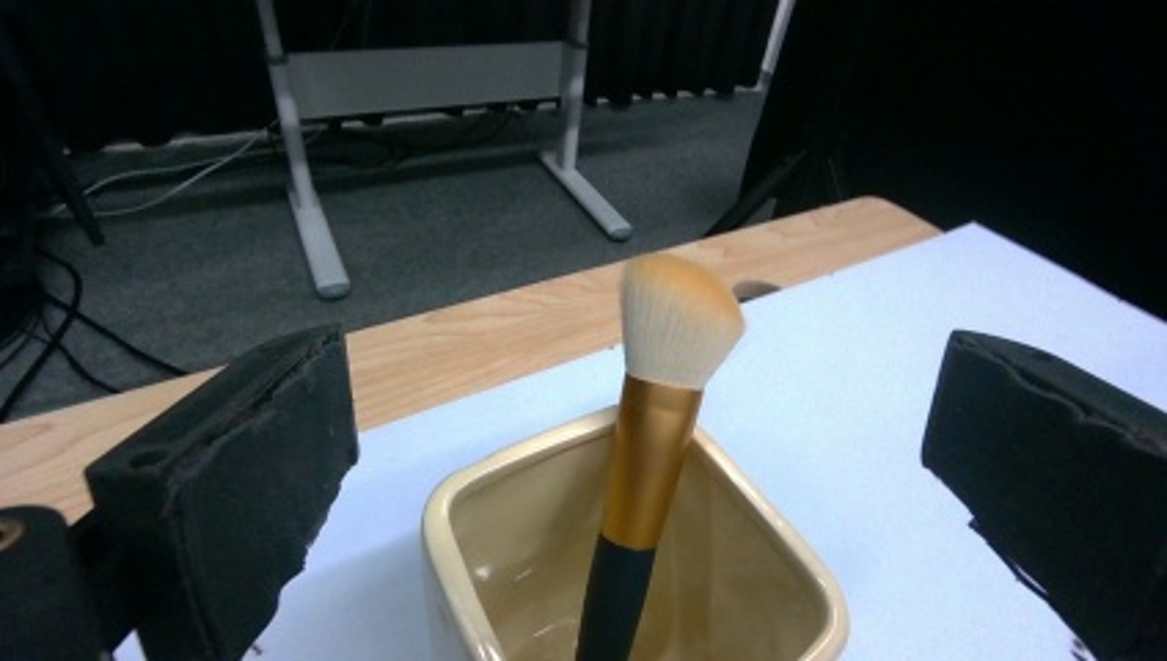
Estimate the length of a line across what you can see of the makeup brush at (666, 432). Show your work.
Physical size: about 9.5 cm
Opposite edges: (645, 604), (688, 262)
Size in pixels = sqrt((688 - 645)^2 + (604 - 262)^2) = 345 px
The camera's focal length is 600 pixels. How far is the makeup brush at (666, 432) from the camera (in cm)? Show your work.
Distance from the camera = focal length * physical size / size in pixels = 600 * 9.5 / 345 = 16.5 cm
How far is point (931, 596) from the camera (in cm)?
26.1
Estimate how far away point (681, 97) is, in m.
2.474
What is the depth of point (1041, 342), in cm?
41.1
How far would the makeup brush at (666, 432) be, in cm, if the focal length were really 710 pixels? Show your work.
Distance from the camera = focal length * physical size / size in pixels = 710 * 9.5 / 345 = 19.6 cm
